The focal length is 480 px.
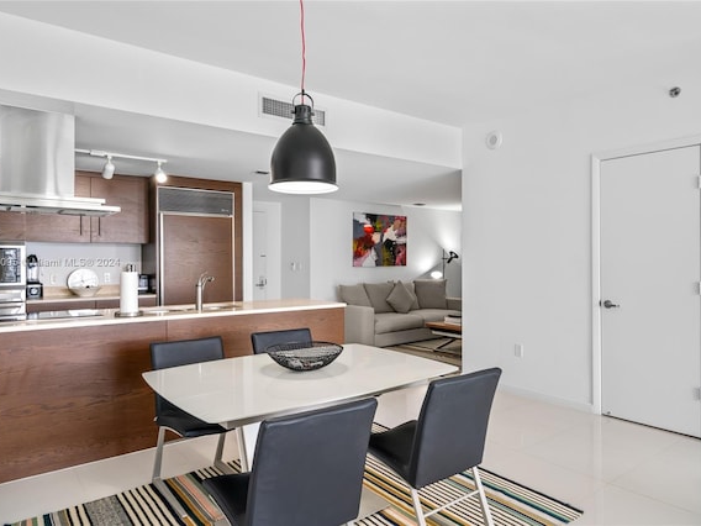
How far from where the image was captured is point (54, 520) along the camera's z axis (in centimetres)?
231

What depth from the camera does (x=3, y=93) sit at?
2.67 meters

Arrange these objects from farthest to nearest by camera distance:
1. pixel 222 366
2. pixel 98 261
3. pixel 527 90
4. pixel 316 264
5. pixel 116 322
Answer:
pixel 316 264 → pixel 98 261 → pixel 527 90 → pixel 116 322 → pixel 222 366

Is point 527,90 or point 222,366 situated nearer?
point 222,366

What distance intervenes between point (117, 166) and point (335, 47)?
2654 millimetres

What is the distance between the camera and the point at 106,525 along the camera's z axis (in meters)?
2.26

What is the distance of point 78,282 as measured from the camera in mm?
5062

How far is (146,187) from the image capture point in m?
5.15

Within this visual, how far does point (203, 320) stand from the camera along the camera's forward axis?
11.2ft

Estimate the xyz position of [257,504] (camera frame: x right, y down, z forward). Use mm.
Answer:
(-273, 709, 1406)

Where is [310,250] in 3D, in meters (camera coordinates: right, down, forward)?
(-0.59, -0.19, 7.09)

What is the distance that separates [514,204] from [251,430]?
10.5ft

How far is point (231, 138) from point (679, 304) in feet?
11.5

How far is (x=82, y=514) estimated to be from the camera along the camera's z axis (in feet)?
7.75

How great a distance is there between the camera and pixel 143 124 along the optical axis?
3.24 meters

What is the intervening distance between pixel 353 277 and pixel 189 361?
5.01m

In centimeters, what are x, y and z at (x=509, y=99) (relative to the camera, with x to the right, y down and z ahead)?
(133, -137, 397)

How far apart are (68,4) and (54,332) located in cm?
181

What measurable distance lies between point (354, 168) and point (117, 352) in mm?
2783

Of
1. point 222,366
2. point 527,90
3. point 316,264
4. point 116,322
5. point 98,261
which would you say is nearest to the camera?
point 222,366

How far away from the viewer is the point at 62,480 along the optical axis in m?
2.72

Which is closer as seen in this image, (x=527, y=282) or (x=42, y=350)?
(x=42, y=350)

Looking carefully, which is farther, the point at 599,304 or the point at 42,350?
the point at 599,304
